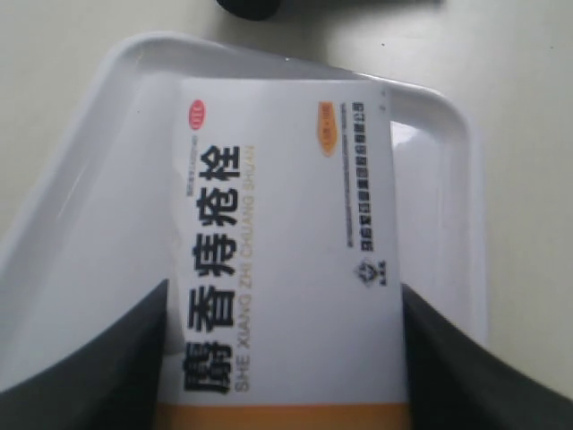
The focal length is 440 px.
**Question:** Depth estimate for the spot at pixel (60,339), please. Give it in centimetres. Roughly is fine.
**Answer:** About 17 cm.

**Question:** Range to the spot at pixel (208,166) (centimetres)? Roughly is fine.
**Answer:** About 10 cm.

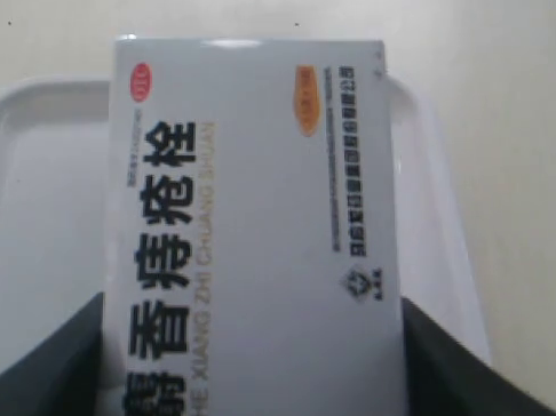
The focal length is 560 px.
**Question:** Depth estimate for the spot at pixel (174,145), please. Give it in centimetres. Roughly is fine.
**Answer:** About 10 cm.

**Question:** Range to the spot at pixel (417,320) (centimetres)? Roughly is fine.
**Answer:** About 10 cm.

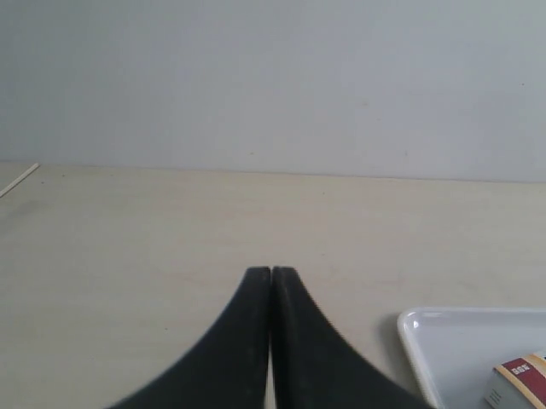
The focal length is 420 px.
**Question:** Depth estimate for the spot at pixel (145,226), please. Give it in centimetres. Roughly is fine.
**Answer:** About 54 cm.

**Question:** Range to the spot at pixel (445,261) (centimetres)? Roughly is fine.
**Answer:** About 49 cm.

